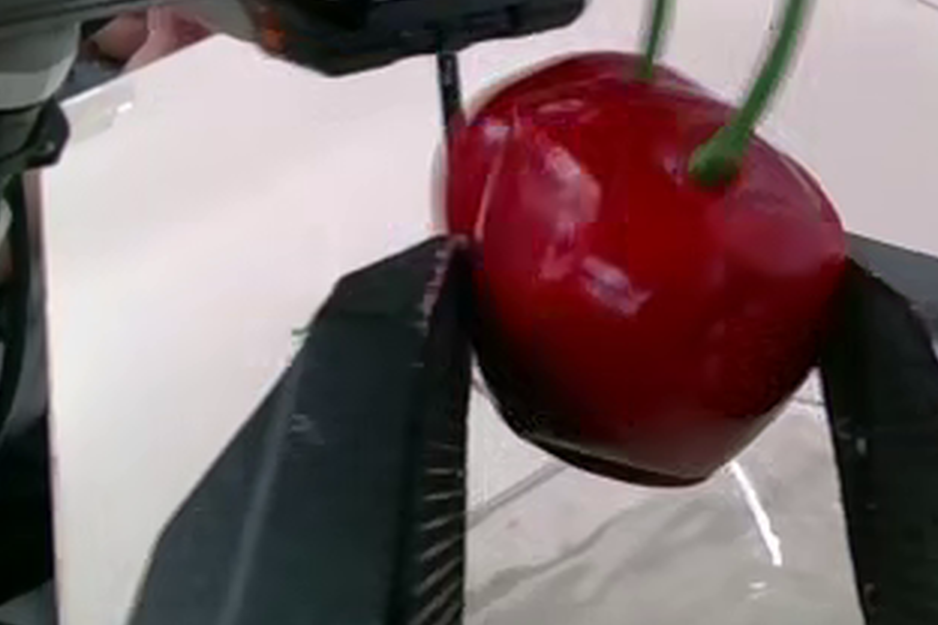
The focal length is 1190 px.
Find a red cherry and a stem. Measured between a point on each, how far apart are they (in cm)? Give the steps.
Red cherry: pixel (656, 301), depth ≈ 8.1 cm
Stem: pixel (717, 160), depth ≈ 8.5 cm
Offset in the image plane ≈ 1.1 cm
Depth offset = 8.5 − 8.1 = 0.4 cm
Straight-line distance = √(offset in the image plane² + depth offset²) = √(1.1² + 0.4²) = 1.2 cm
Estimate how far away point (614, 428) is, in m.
0.085
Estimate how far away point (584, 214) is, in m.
0.084
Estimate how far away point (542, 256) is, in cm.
8.5
